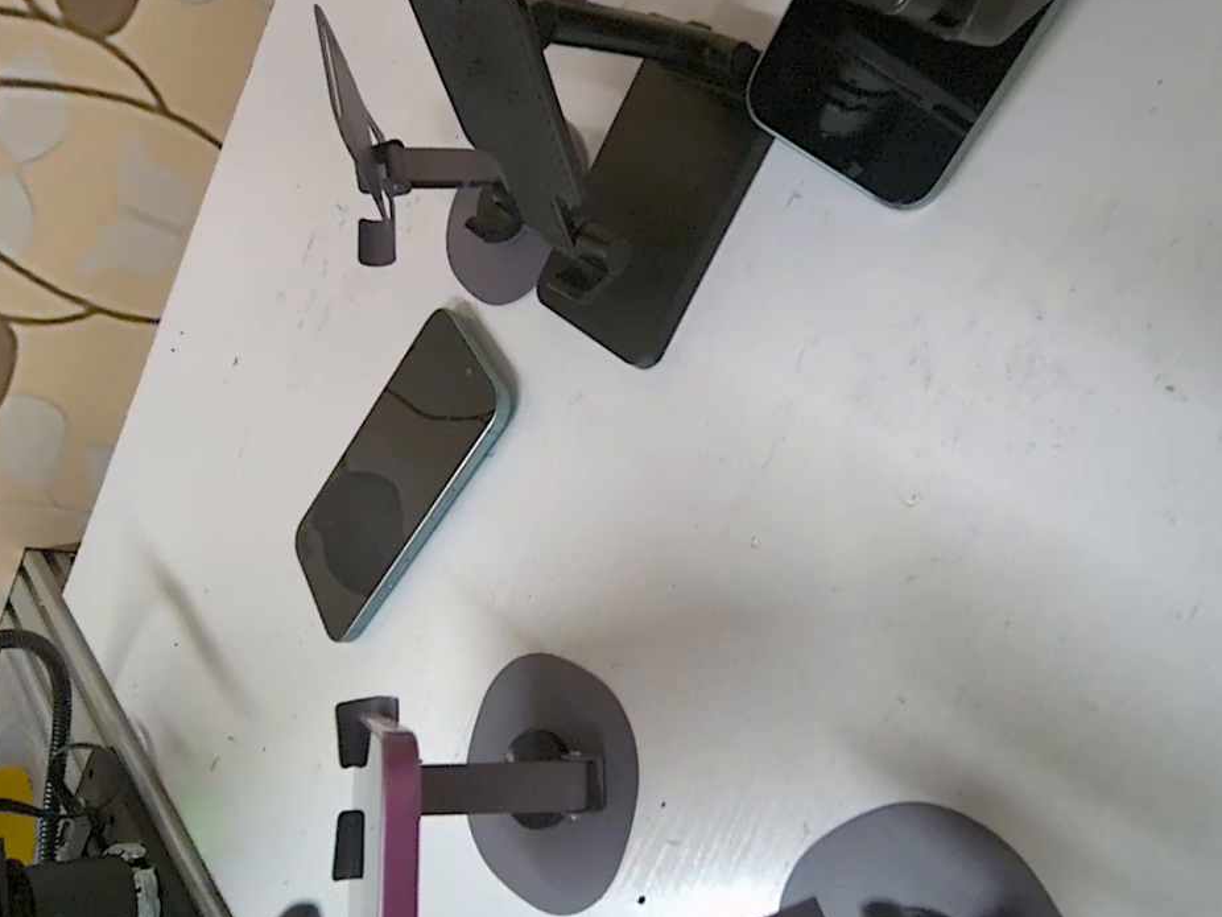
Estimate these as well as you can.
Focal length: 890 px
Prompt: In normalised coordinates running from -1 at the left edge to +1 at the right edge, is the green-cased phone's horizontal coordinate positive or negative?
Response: negative

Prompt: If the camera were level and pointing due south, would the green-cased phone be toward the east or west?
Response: east

